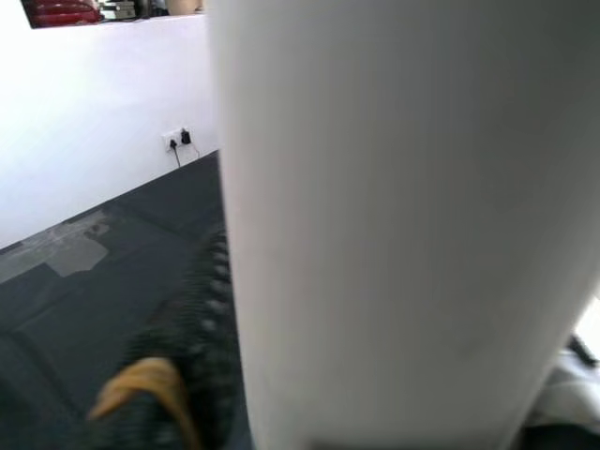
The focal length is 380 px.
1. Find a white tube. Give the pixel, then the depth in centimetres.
[394, 215], 4 cm
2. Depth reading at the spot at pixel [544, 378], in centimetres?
6 cm
